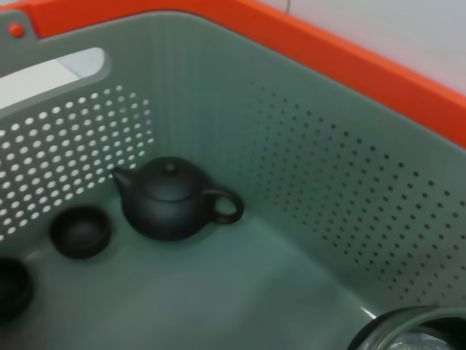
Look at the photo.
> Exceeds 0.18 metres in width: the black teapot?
no
